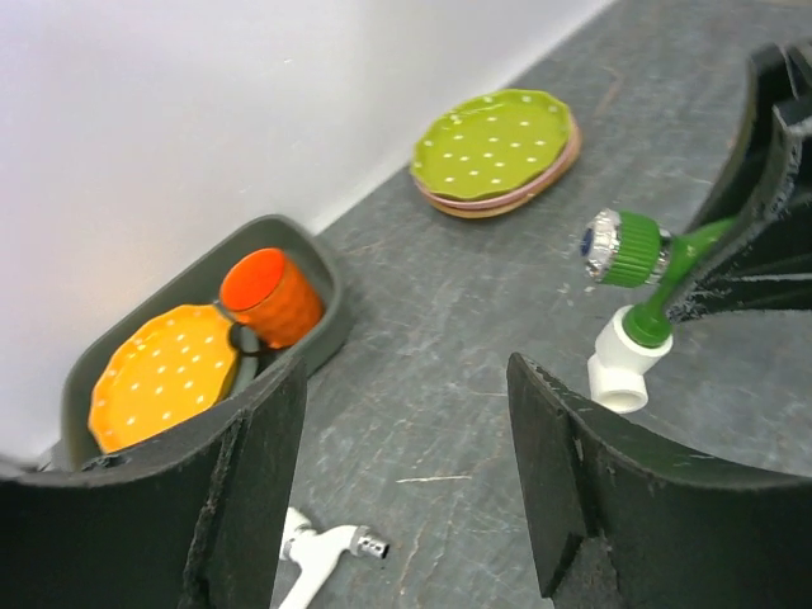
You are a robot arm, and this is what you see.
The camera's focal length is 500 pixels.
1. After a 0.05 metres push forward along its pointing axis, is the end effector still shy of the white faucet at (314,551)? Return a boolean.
False
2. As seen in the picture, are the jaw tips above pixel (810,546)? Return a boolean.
True.
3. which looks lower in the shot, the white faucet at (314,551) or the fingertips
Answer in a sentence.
In the shot, the white faucet at (314,551) appears lower than the fingertips.
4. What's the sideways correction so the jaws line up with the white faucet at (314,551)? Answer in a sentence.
The lateral shift required before the jaws line up with the white faucet at (314,551) is 7.9 centimetres to the left.
